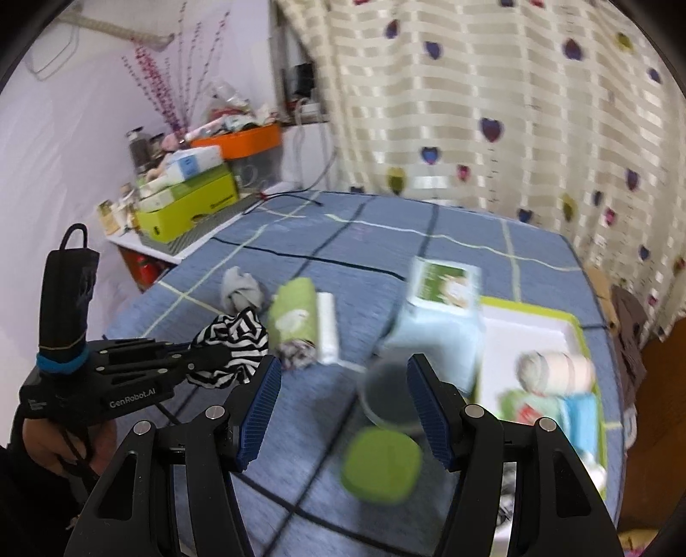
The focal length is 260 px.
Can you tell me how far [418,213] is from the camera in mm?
547

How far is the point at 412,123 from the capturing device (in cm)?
51.3

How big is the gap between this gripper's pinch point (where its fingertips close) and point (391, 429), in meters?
0.079

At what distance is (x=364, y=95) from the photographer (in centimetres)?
52.2

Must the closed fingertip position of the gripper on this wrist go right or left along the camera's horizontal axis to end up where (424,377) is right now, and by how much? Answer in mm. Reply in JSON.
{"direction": "right", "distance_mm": 31}

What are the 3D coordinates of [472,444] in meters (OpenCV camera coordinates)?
(0.038, 0.045, 0.061)

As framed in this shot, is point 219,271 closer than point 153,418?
No

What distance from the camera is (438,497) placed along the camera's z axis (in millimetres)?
159

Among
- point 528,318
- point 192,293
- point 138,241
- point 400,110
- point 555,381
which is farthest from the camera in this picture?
point 138,241

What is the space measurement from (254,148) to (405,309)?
2.206ft

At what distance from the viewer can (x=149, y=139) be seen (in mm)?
791

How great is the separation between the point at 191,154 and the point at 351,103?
0.422m

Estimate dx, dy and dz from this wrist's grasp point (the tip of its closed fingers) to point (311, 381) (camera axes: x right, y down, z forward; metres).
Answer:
(-0.033, 0.058, 0.133)

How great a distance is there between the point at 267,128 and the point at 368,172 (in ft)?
1.124

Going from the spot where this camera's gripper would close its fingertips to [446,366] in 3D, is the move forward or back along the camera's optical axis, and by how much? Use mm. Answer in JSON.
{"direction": "forward", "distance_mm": 89}

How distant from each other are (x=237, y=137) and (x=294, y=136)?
20.5cm

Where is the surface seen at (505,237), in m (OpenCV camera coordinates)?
(0.338, -0.112, 0.463)

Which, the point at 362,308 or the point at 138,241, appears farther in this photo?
the point at 138,241

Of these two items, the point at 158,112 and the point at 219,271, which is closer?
the point at 219,271

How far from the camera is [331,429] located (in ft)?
0.725

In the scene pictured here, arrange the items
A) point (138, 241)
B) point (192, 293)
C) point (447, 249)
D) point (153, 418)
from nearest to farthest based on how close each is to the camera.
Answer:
point (153, 418) < point (192, 293) < point (447, 249) < point (138, 241)

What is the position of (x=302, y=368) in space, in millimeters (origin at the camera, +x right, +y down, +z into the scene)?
(-42, 83, 275)

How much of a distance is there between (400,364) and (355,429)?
0.078 m

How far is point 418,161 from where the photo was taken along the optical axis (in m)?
0.555

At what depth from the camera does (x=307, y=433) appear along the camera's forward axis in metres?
0.218

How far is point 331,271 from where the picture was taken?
1.322 feet

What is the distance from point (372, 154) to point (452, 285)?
504mm
